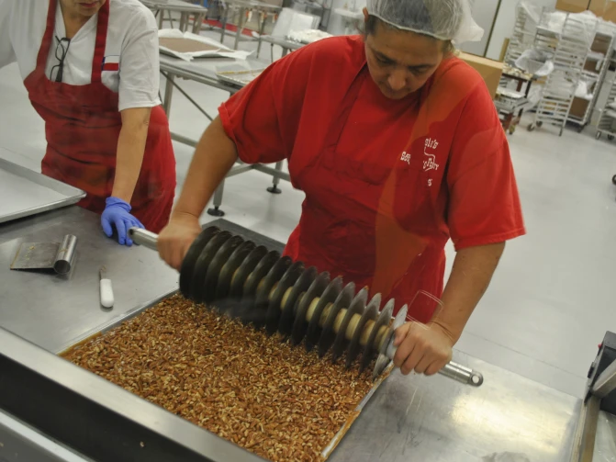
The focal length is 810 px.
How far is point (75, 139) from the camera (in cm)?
230.0
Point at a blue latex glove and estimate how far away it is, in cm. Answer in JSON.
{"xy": [118, 219], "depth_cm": 199.3}
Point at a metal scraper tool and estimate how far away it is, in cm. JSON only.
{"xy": [47, 256], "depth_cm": 181.5}
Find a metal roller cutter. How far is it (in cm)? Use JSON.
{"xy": [292, 301], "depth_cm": 154.9}
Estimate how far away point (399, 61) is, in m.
1.629
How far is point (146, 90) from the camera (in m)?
2.226
